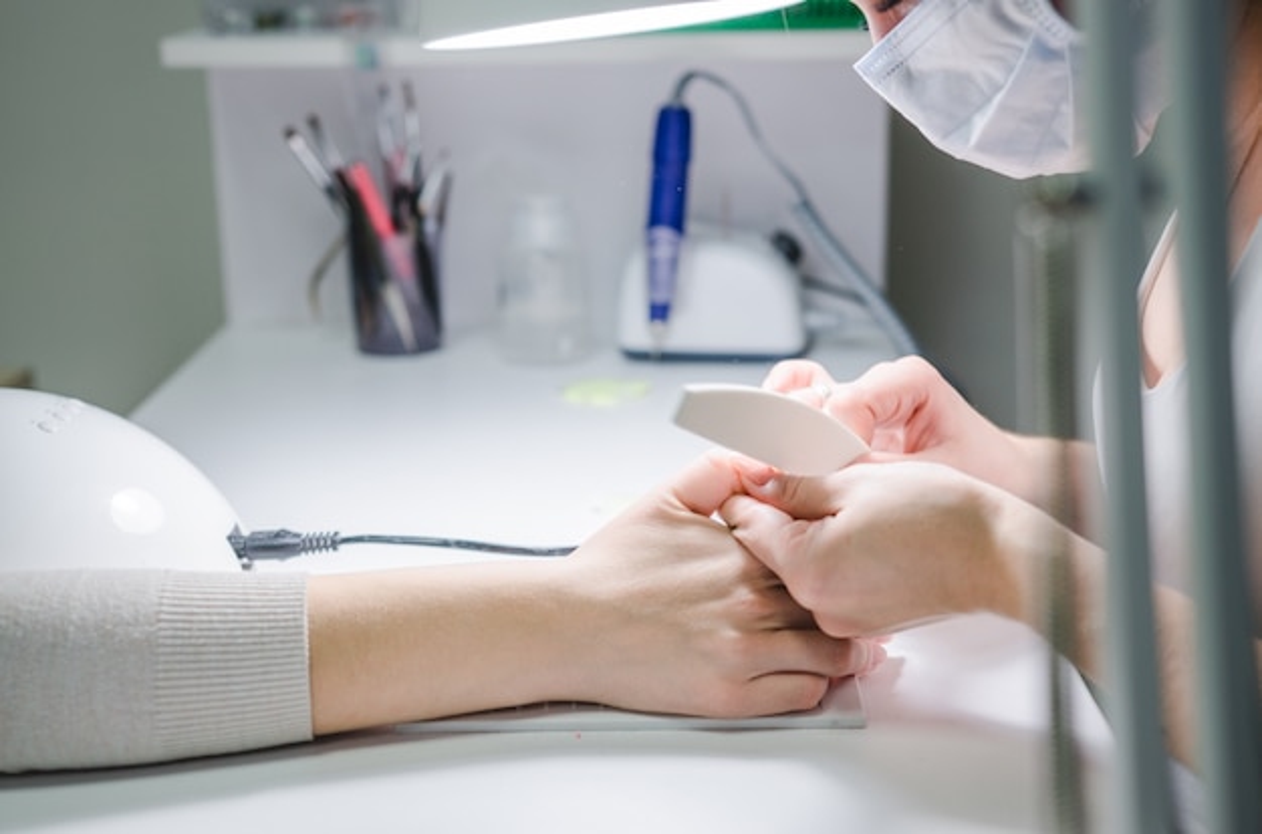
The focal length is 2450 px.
3D distance between the nail file at pixel column 769, row 428 and the white bottle at pixel column 543, row 285: 0.6 m.
closest between the black cord at pixel column 333, row 540 and the white bottle: The black cord.
depth at the nail file: 1.1 m.
the pen holder tip-to-tip length: 0.1 m.
the white bottle end-to-end length: 0.1 m.
